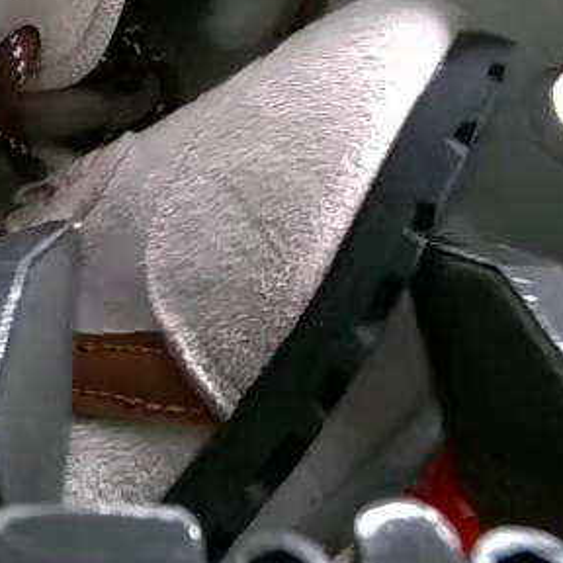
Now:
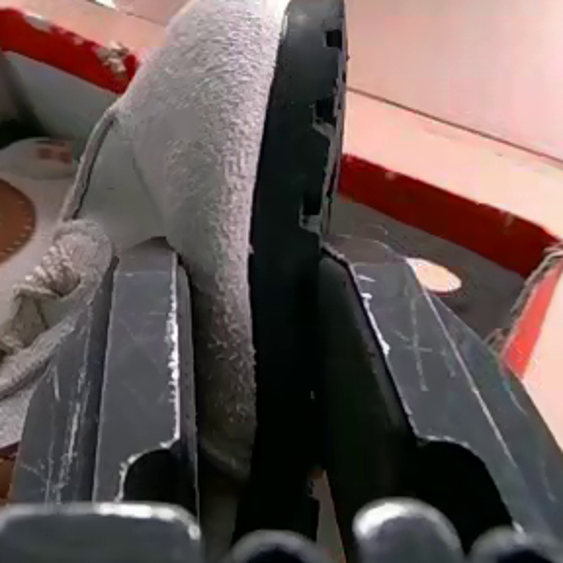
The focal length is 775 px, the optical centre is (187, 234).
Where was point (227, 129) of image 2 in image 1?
moved
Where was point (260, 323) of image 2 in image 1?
moved
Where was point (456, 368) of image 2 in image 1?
on the gripper
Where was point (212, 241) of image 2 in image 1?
moved
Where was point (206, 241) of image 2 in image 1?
moved
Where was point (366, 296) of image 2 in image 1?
on the gripper
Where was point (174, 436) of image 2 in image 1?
on the gripper
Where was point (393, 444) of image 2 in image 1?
on the gripper
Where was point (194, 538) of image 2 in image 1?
on the gripper
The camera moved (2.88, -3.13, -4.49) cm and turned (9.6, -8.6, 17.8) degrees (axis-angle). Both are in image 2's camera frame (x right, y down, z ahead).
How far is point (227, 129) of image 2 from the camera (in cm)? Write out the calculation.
In image 1: it moved, so can't triangulate
Depth ≈ 8.9 cm
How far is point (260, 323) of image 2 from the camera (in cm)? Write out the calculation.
In image 1: it moved, so can't triangulate
Depth ≈ 8.5 cm
